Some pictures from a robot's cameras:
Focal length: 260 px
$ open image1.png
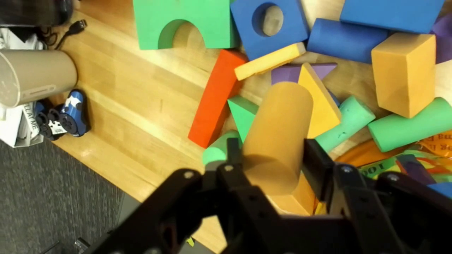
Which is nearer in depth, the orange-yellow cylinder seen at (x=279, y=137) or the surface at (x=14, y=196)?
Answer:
The orange-yellow cylinder seen at (x=279, y=137) is in front.
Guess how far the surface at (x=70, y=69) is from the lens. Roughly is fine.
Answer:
The camera is 50 cm from the surface at (x=70, y=69).
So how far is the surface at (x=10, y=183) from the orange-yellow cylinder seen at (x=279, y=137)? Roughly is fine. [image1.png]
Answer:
Roughly 396 cm in a straight line.
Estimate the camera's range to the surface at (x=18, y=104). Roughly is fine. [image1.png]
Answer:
Somewhere near 45 cm.
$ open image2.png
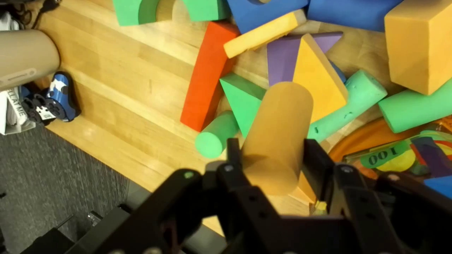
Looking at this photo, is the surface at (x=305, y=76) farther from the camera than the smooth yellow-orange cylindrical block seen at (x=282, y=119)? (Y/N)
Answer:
Y
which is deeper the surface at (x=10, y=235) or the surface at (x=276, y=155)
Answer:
I'd go with the surface at (x=10, y=235).
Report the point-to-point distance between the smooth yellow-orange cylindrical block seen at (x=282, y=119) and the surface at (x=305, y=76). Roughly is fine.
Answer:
About 10 cm, straight-line.
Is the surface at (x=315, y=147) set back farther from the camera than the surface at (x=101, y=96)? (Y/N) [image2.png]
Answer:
N
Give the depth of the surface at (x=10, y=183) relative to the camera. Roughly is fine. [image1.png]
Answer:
The camera is 308 cm from the surface at (x=10, y=183).
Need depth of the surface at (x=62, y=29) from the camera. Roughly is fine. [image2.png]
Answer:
Estimated at 45 cm.
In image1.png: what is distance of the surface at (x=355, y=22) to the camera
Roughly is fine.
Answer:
Somewhere near 25 cm.
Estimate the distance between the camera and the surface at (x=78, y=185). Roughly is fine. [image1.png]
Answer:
Somewhere near 253 cm.
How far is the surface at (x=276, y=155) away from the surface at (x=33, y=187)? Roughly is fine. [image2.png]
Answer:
408 cm or so.
